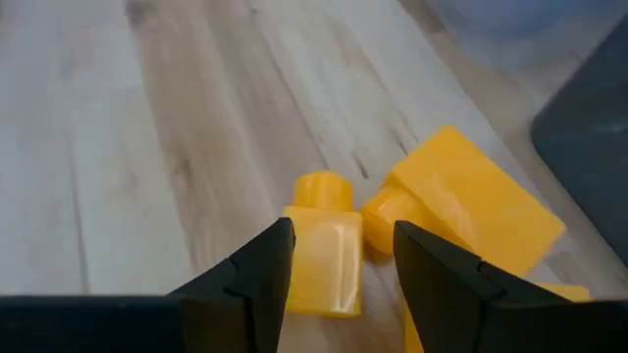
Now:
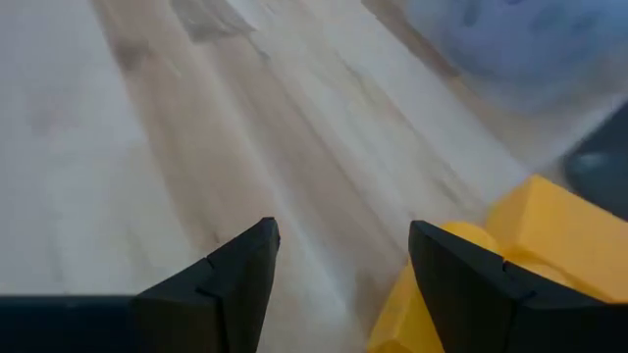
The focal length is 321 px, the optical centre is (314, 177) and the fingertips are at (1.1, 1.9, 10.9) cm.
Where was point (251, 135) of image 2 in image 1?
[229, 85]
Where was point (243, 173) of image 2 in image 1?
[218, 118]
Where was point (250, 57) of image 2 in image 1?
[241, 12]
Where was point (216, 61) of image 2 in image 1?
[209, 16]
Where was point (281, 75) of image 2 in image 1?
[265, 29]
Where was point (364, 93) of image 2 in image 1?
[340, 48]
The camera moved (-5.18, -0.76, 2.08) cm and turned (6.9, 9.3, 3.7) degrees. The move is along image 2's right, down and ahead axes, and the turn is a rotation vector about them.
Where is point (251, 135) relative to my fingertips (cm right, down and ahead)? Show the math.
In image 1: (229, 85)
Lens distortion: small
Corrected for the turn = (229, 85) rotated by (-6.9, -9.3, -3.7) degrees = (168, 129)
Shift in x = 168 − 251 = -83 px
Pixels from centre = 168 − 314 = -146 px
Depth = (focal length × move right − pixels from centre × move ahead) ÷ shift = (321 × (-5.18) − (-146) × 2.08) ÷ (-83) = (-1662.78 − (-303.68)) ÷ (-83) = -1359.1 ÷ (-83) = 16.4 cm
Right of the camera = (x − centre x) × depth ÷ focal length = (251 − 314) × 16.4 ÷ 321 = -3.2 cm
Down from the camera = (y − centre y) × depth ÷ focal length = (135 − 177) × 16.4 ÷ 321 = -2.1 cm
From the fingertips = (right, down, depth) − fingertips = (-3.2, -2.1, 16.4) − (1.1, 1.9, 10.9) = (-4.3, -4.0, 5.5) cm
Would the fingertips close on that exact spot? no
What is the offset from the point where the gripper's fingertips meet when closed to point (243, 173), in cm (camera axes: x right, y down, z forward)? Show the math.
In image 1: (218, 118)
Lens distortion: small
Corrected for the turn = (218, 118) rotated by (-6.9, -9.3, -3.7) degrees = (157, 163)
Shift in x = 157 − 243 = -86 px
Pixels from centre = 157 − 314 = -157 px
Depth = (focal length × move right − pixels from centre × move ahead) ÷ shift = (321 × (-5.18) − (-157) × 2.08) ÷ (-86) = (-1662.78 − (-326.56)) ÷ (-86) = -1336.22 ÷ (-86) = 15.5 cm
Right of the camera = (x − centre x) × depth ÷ focal length = (243 − 314) × 15.5 ÷ 321 = -3.4 cm
Down from the camera = (y − centre y) × depth ÷ focal length = (173 − 177) × 15.5 ÷ 321 = -0.2 cm
From the fingertips = (right, down, depth) − fingertips = (-3.4, -0.2, 15.5) − (1.1, 1.9, 10.9) = (-4.5, -2.1, 4.6) cm
Would the fingertips close on that exact spot? no
